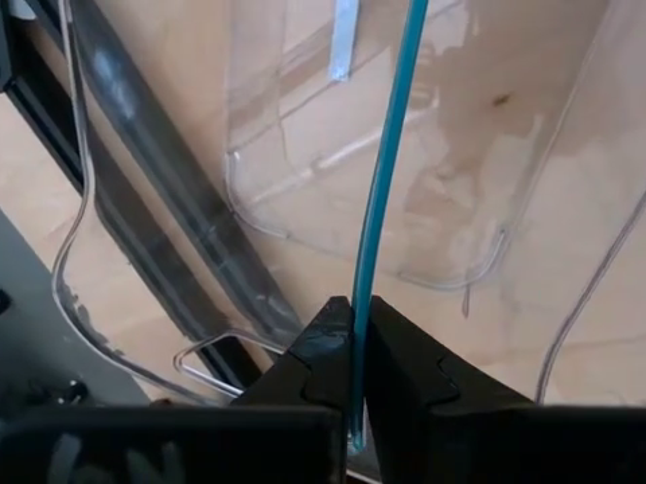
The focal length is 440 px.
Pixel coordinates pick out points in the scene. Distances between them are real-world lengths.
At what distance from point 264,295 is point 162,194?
0.082m

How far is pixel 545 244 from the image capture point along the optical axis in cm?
19.8

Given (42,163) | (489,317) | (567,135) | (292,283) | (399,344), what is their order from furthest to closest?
1. (42,163)
2. (292,283)
3. (489,317)
4. (567,135)
5. (399,344)

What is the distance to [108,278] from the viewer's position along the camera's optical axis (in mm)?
317

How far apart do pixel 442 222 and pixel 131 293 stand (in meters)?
0.230

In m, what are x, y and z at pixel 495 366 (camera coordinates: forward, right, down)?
(0.237, 0.093, 0.067)

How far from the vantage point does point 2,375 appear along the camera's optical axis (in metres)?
2.298

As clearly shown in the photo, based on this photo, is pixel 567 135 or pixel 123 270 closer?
pixel 567 135

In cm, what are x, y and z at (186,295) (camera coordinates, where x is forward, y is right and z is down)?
(27.5, -8.7, 3.4)

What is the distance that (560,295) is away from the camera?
0.678 ft

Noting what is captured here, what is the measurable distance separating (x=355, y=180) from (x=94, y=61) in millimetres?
146

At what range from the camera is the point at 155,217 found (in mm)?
263

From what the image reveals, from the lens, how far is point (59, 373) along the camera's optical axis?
206.5cm

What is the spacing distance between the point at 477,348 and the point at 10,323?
95.09 inches

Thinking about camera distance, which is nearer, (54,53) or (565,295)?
(565,295)

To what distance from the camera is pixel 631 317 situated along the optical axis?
20.0 cm

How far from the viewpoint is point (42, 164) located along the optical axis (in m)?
0.283
